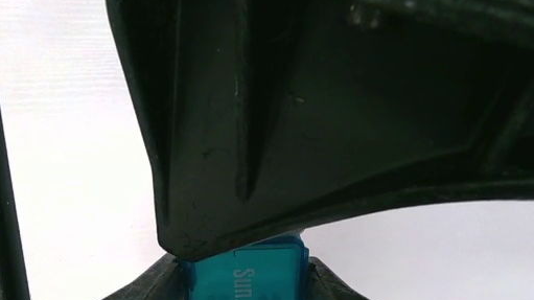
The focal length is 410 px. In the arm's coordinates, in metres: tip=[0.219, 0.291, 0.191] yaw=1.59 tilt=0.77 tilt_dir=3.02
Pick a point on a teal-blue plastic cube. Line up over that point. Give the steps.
Teal-blue plastic cube: pixel (255, 280)
Going straight down, the gripper lands at: (243, 262)
Error right in the picture ~ 0.001 m
Error up in the picture ~ 0.000 m
Picture right, in the arm's axes = (cos(yaw), sin(yaw)) = (cos(1.59), sin(1.59)) = (-0.019, 1.000)
Picture up, in the arm's axes = (-sin(yaw), cos(yaw)) = (-1.000, -0.019)
Move = error right * picture right + error up * picture up = 0.001 * (-0.019, 1.000) + 0.000 * (-1.000, -0.019) = (0.000, 0.001) m
New position = tip + move = (0.219, 0.291) + (0.000, 0.001) = (0.219, 0.292) m
Distance to move = sqrt(0.000**2 + 0.001**2) = 0.001 m
Lined up already (within 0.02 m)? 0.001 < 0.02, so yes
